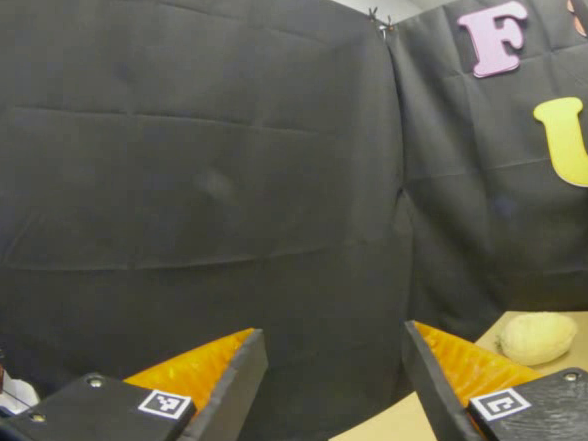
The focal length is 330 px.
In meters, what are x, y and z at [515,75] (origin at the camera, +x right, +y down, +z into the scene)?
(0.760, -0.542, 0.781)

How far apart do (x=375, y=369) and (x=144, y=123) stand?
1.09m

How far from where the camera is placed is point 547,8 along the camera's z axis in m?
0.60

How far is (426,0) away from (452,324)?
301.2cm

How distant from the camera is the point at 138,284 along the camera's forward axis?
0.63 m

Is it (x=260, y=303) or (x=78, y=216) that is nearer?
(x=78, y=216)

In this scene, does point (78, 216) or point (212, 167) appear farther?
point (212, 167)

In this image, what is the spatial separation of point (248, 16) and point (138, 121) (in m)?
0.54

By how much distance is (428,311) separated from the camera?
43.98 inches

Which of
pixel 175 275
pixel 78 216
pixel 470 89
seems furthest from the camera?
pixel 470 89

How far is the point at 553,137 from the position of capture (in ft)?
2.26

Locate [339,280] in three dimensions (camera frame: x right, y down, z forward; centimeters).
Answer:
(13.0, 20.5, 91.9)

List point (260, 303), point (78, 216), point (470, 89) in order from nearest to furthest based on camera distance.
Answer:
1. point (78, 216)
2. point (260, 303)
3. point (470, 89)

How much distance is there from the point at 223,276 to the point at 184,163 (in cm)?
31.2

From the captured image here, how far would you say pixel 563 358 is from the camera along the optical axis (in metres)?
0.47

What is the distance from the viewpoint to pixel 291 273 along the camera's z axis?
2.739 ft

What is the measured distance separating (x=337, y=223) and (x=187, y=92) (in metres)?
0.59

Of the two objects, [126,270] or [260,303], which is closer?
[126,270]

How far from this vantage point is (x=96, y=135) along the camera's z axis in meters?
0.58

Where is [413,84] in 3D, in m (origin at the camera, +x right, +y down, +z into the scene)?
(0.478, -0.614, 1.097)

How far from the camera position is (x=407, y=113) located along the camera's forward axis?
1119 mm

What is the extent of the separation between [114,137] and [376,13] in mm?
1377

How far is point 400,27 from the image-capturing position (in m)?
1.14
